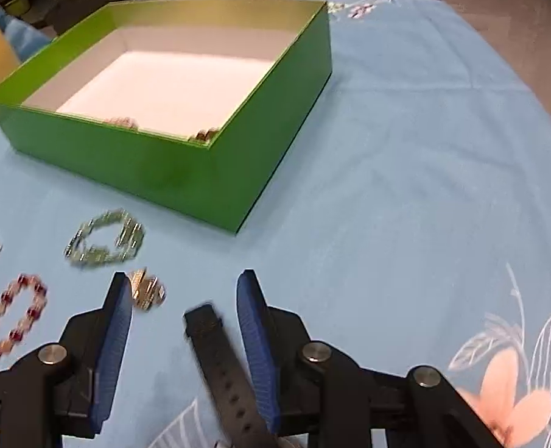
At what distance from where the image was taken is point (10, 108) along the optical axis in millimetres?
241

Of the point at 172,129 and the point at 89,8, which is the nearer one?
the point at 172,129

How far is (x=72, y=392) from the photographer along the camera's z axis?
0.065 m

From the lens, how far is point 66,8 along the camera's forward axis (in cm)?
137.3

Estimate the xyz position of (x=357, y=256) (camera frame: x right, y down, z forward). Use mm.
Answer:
(49, 20, 218)

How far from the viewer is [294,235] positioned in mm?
231

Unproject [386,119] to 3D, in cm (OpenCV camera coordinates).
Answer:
(9.3, -8.1, 28.9)

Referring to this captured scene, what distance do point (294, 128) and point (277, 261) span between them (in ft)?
0.359

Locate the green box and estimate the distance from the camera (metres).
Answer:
[167, 162], 0.203 metres

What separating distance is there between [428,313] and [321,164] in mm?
129

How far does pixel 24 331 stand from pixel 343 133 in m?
0.269

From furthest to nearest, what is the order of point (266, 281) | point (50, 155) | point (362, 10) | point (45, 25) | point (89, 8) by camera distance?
point (45, 25)
point (89, 8)
point (362, 10)
point (50, 155)
point (266, 281)

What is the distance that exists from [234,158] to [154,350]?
114 mm

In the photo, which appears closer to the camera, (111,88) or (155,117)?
(155,117)

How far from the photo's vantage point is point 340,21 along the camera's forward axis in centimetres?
41.0

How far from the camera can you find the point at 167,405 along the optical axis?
0.172 m

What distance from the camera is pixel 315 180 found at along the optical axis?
25.7 cm

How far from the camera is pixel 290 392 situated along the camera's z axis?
76 mm
